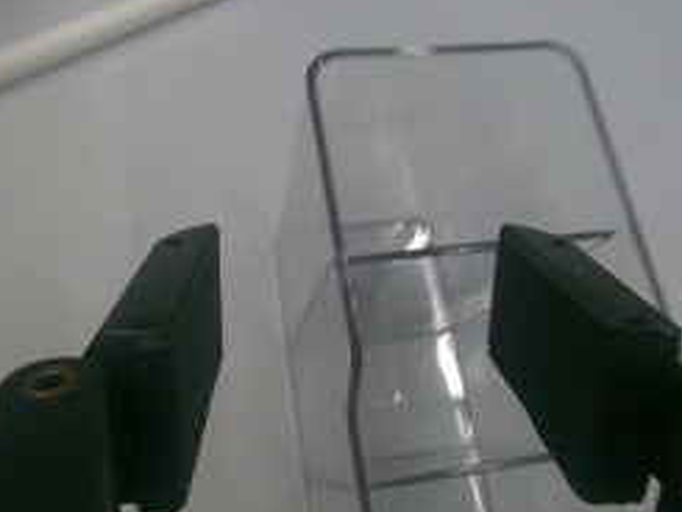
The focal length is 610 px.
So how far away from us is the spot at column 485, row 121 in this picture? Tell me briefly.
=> The spot at column 485, row 121 sits about 25.4cm away.
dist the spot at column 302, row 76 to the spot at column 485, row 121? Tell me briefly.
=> About 7.8cm apart.
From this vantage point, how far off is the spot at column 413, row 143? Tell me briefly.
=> That's 24.4cm.
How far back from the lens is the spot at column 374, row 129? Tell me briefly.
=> I'd say 24.2cm.
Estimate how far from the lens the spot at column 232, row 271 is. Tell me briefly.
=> The depth is 21.2cm.
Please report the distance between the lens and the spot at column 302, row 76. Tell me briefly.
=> That's 24.3cm.
